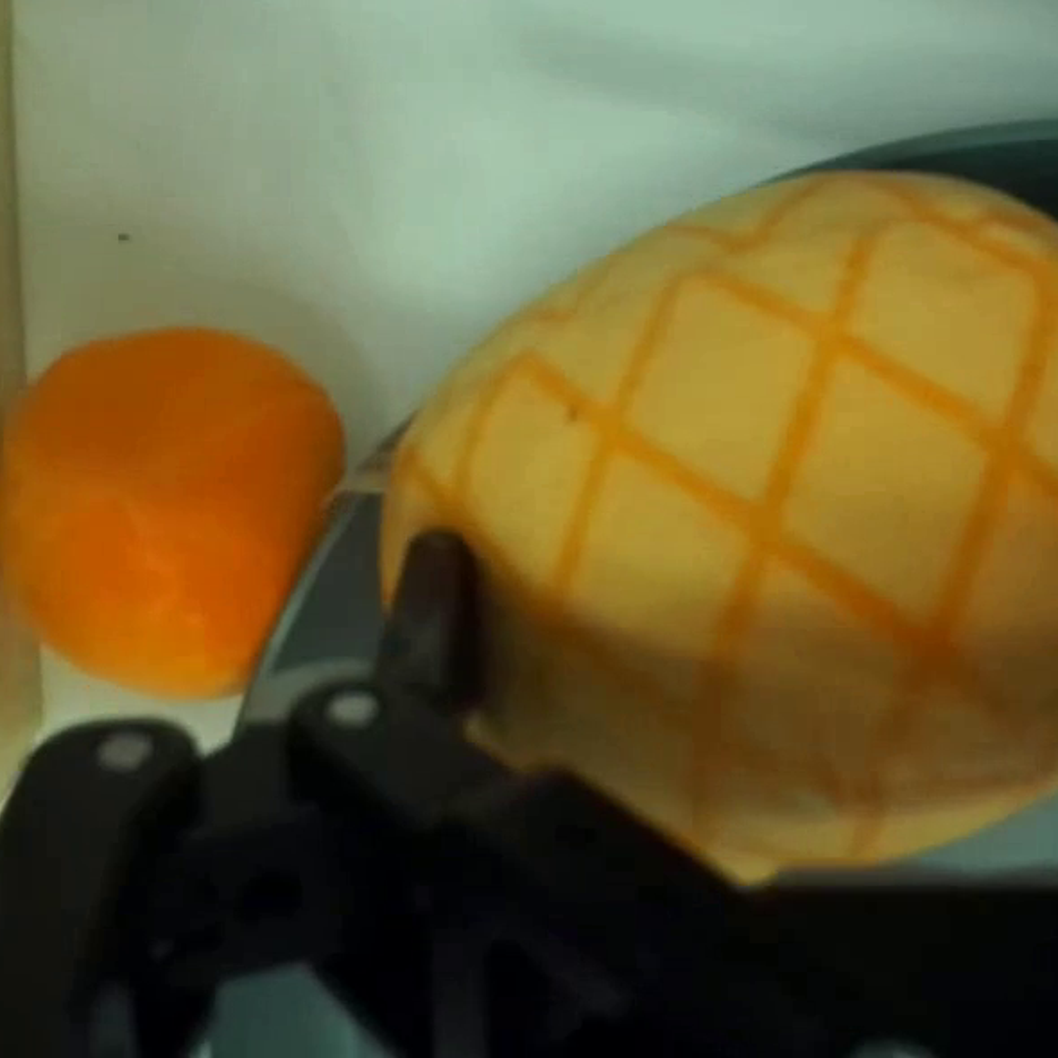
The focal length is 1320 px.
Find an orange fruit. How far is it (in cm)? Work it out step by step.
Location: (169, 459)
Edge pixels: (88, 672), (218, 332)
Span in pixels = √((218 - 88)² + (672 - 332)²) = 364 px
True span ≈ 5.3 cm
Depth = focal length × true span / span in pixels = 1320 × 5.3 / 364 = 19.2 cm
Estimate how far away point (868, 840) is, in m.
0.134
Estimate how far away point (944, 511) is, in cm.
12.9
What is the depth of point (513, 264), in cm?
22.0
